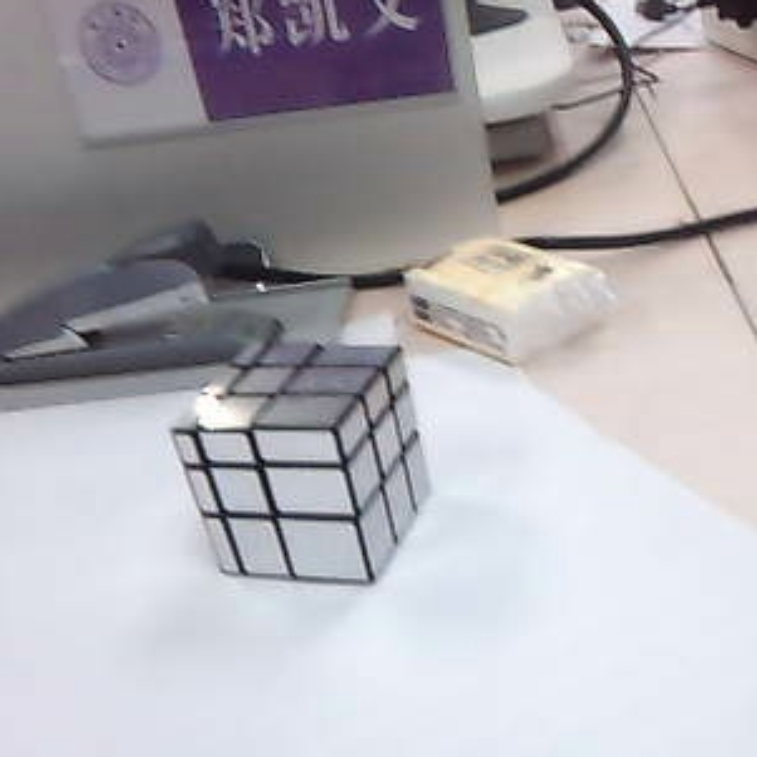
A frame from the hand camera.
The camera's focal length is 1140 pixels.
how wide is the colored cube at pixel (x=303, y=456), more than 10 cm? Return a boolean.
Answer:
false
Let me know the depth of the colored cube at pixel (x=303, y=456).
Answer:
roughly 34.7 cm
